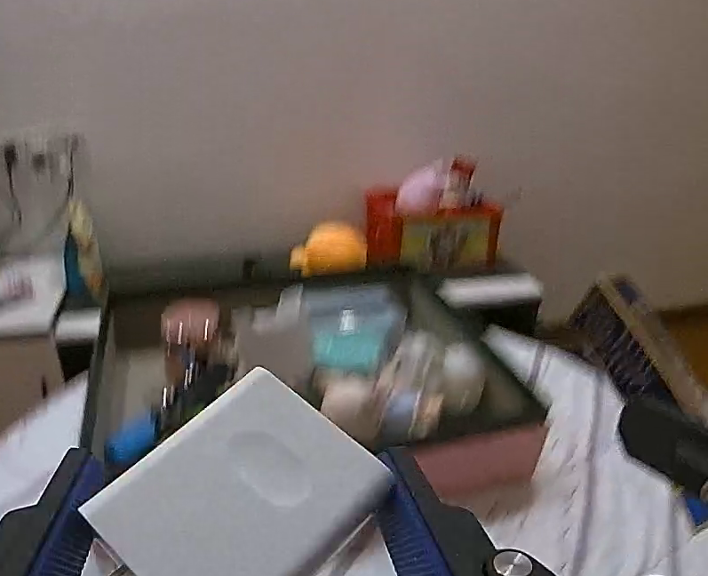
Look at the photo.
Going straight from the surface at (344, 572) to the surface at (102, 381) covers 20.7cm.
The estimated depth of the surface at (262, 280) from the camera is 46.9cm.
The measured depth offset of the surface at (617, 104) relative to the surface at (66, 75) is 48.4cm.
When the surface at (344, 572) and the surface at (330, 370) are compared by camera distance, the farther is the surface at (330, 370).
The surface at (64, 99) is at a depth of 114.9cm.
